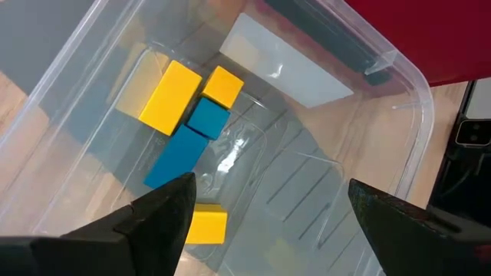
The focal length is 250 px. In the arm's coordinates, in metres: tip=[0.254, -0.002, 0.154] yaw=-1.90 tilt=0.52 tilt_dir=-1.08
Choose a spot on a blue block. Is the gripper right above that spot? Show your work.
Blue block: pixel (210, 115)
Where the gripper would land: (202, 161)
Error right in the picture ≈ 0.005 m
Error up in the picture ≈ 0.047 m
Picture right, in the arm's axes = (cos(yaw), sin(yaw)) = (cos(-1.90), sin(-1.90)) = (-0.323, -0.946)
Picture up, in the arm's axes = (-sin(yaw), cos(yaw)) = (0.946, -0.323)
Move = error right · picture right + error up · picture up = 0.005 · (-0.323, -0.946) + 0.047 · (0.946, -0.323) = (0.043, -0.020) m
New position = tip + move = (0.254, -0.002) + (0.043, -0.020) = (0.297, -0.022) m
Length of the move = √(0.043² + (-0.020)²) = 0.047 m
Lined up (within 0.02 m)? 0.047 ≥ 0.02, so no
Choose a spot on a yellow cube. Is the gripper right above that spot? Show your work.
Yellow cube: pixel (224, 84)
Where the gripper would land: (202, 161)
Error right in the picture ≈ 0.017 m
Error up in the picture ≈ 0.078 m
Picture right, in the arm's axes = (cos(yaw), sin(yaw)) = (cos(-1.90), sin(-1.90)) = (-0.323, -0.946)
Picture up, in the arm's axes = (-sin(yaw), cos(yaw)) = (0.946, -0.323)
Move = error right · picture right + error up · picture up = 0.017 · (-0.323, -0.946) + 0.078 · (0.946, -0.323) = (0.068, -0.041) m
New position = tip + move = (0.254, -0.002) + (0.068, -0.041) = (0.322, -0.043) m
Length of the move = √(0.068² + (-0.041)²) = 0.079 m
Lined up (within 0.02 m)? 0.079 ≥ 0.02, so no
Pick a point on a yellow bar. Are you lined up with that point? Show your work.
Yellow bar: pixel (171, 96)
Where the gripper would land: (202, 161)
Error right in the picture ≈ -0.033 m
Error up in the picture ≈ 0.060 m
Picture right, in the arm's axes = (cos(yaw), sin(yaw)) = (cos(-1.90), sin(-1.90)) = (-0.323, -0.946)
Picture up, in the arm's axes = (-sin(yaw), cos(yaw)) = (0.946, -0.323)
Move = error right · picture right + error up · picture up = -0.033 · (-0.323, -0.946) + 0.060 · (0.946, -0.323) = (0.067, 0.012) m
New position = tip + move = (0.254, -0.002) + (0.067, 0.012) = (0.321, 0.010) m
Length of the move = √(0.067² + 0.012²) = 0.068 m
Lined up (within 0.02 m)? 0.068 ≥ 0.02, so no
